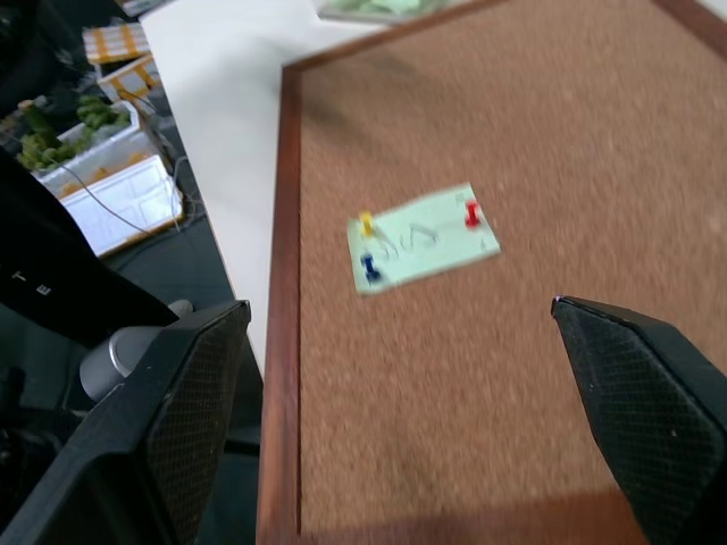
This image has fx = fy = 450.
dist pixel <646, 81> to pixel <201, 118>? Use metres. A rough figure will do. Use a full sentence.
Between pixel <646, 81> and pixel <201, 118>, the distance is 0.34 metres.
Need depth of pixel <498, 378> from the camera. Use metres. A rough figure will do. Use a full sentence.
Relative to the camera, pixel <498, 378> sits at a depth of 0.18 metres.
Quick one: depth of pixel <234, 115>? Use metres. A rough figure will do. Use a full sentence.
Pixel <234, 115> is at a depth of 0.39 metres.
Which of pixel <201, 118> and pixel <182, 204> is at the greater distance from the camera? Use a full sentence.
Comparing pixel <201, 118> with pixel <182, 204>, the object at greater depth is pixel <182, 204>.
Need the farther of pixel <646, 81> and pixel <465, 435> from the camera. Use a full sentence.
Of the pair pixel <646, 81> and pixel <465, 435>, the one farther out is pixel <646, 81>.
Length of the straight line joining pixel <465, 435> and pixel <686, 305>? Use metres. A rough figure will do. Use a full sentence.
The distance separating pixel <465, 435> and pixel <686, 305> is roughly 0.10 metres.
